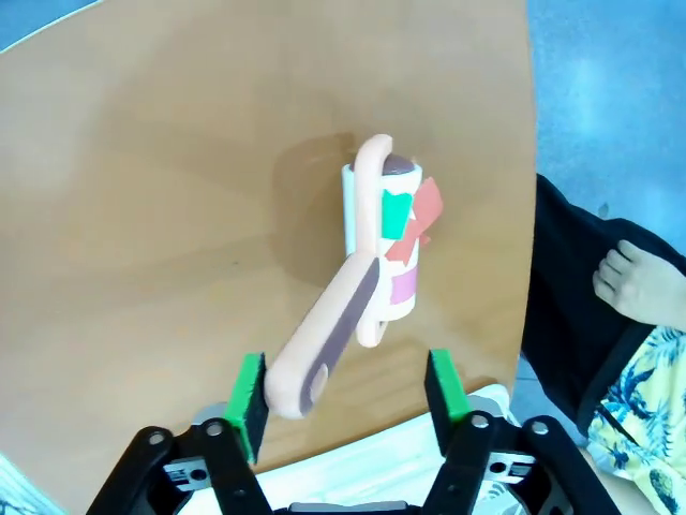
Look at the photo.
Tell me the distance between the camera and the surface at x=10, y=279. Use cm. Somewhere near 20.5cm.
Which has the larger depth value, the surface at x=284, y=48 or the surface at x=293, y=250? Probably the surface at x=293, y=250.
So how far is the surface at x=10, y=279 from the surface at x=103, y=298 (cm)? About 7.8cm.
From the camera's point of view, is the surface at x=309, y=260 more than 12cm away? yes
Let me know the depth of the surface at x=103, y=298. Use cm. That's 23.8cm.
